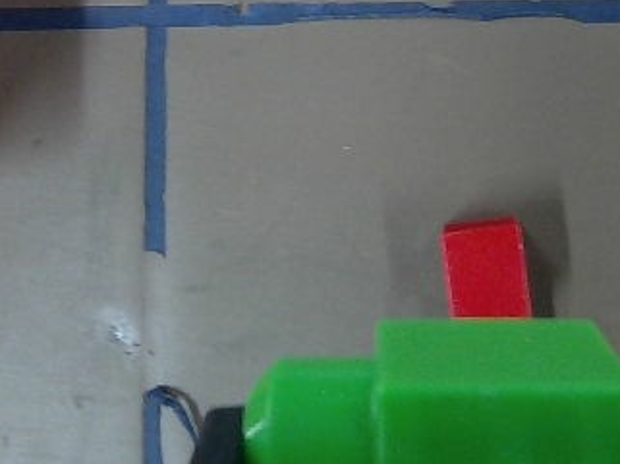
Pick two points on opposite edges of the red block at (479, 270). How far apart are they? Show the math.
True span ≈ 3.0 cm
Edges: (447, 275), (525, 265)
Span in the image = √((525 - 447)² + (275 - 265)²) = 79 px
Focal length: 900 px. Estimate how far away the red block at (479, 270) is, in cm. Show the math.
Distance from the camera = focal length × true span / span in the image = 900 × 3.0 / 79 = 34.2 cm
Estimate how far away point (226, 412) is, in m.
0.143
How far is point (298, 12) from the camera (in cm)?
38.8
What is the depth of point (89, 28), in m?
0.401
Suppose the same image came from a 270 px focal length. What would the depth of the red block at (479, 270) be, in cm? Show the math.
Distance from the camera = focal length × true span / span in the image = 270 × 3.0 / 79 = 10.3 cm
